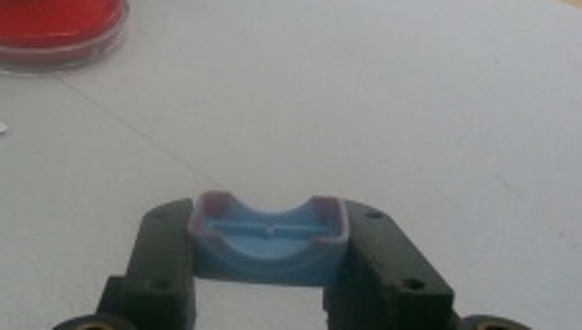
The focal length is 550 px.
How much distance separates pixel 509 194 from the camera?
220 mm

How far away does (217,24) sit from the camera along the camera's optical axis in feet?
0.89

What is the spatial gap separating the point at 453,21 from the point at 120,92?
0.20 metres

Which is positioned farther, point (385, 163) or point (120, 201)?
point (385, 163)

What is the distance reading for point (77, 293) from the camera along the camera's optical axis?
0.468 feet

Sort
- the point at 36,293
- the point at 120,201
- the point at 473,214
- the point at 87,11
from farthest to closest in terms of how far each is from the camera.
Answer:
1. the point at 87,11
2. the point at 473,214
3. the point at 120,201
4. the point at 36,293

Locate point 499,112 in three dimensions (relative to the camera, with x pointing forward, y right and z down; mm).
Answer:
(265, 91, -22)

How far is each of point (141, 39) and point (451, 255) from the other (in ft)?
0.52

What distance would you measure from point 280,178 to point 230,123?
34 millimetres

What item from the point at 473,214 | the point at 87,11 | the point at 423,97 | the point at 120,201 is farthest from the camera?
the point at 423,97

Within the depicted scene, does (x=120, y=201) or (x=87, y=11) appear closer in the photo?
(x=120, y=201)

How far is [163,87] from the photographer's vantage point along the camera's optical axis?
0.22m

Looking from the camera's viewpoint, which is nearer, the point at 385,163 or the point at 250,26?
the point at 385,163

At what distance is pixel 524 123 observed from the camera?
0.26 metres

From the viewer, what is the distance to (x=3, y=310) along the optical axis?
13.3 centimetres

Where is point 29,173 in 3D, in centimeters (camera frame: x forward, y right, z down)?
(17.1, -8.6, 0.3)

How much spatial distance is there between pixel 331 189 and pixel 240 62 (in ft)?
0.27

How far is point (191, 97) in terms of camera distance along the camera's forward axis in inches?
8.76

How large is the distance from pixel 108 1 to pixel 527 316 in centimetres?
20.0

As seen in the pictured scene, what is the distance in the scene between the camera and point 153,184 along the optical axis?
0.595ft

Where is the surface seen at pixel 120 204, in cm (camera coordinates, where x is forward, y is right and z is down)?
(17.1, -5.4, 1.2)

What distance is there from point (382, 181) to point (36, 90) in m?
0.14

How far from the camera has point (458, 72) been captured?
286 mm
